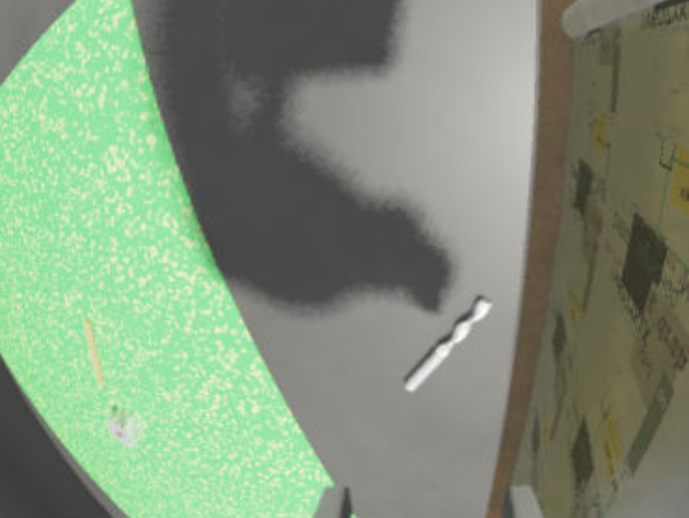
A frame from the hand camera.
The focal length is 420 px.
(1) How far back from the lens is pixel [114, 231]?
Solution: ~24.1 cm
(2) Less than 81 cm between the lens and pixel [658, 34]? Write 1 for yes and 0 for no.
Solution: 1
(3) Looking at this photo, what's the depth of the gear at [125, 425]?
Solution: ~32.0 cm
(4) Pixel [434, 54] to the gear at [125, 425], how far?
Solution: ~36.5 cm
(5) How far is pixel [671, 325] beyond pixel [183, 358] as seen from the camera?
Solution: ~5.2 cm
